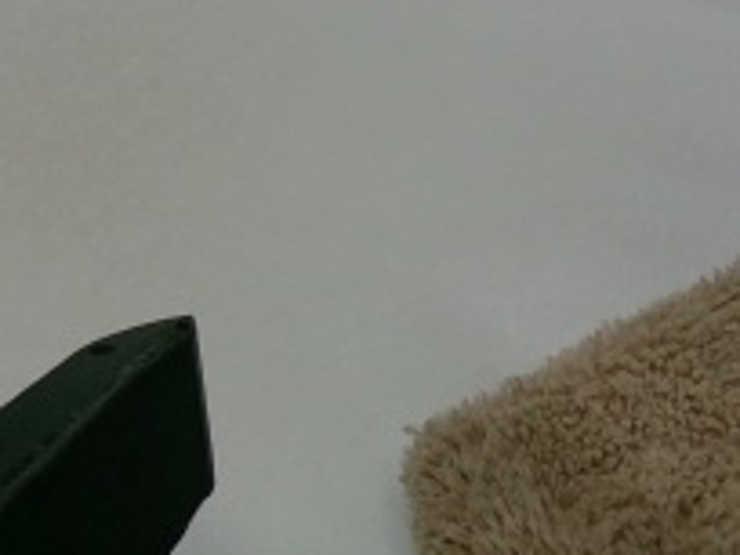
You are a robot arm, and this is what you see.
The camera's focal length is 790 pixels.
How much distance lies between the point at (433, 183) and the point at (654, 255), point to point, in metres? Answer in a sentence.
The actual distance between the point at (433, 183) and the point at (654, 255) is close to 0.056 m.
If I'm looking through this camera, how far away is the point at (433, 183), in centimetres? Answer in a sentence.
The estimated depth of the point at (433, 183) from the camera is 19.0 cm.
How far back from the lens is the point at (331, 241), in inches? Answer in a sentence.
The distance between the lens and the point at (331, 241) is 7.4 in.
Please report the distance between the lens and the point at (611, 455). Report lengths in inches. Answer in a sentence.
Seen from the camera, the point at (611, 455) lies at a depth of 4.9 in.
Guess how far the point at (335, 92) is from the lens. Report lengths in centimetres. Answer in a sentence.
From the viewpoint of this photo, the point at (335, 92) is 21.9 cm away.
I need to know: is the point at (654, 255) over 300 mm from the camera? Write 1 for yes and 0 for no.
0
